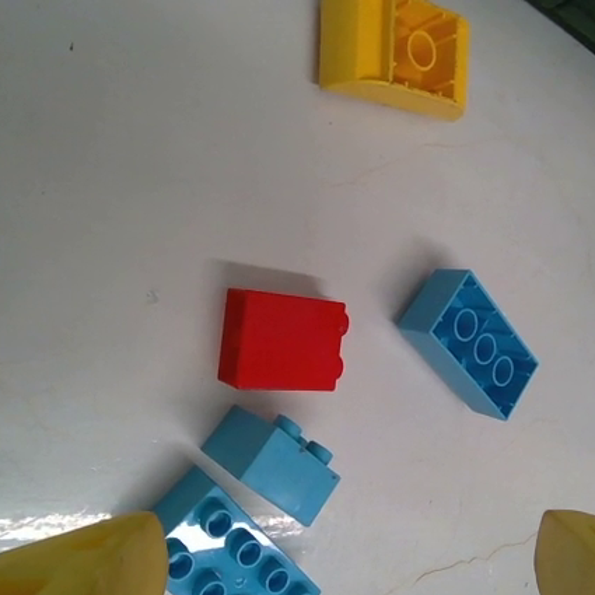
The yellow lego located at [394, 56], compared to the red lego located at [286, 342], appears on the right side in the image.
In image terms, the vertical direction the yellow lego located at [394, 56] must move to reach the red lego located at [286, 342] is down.
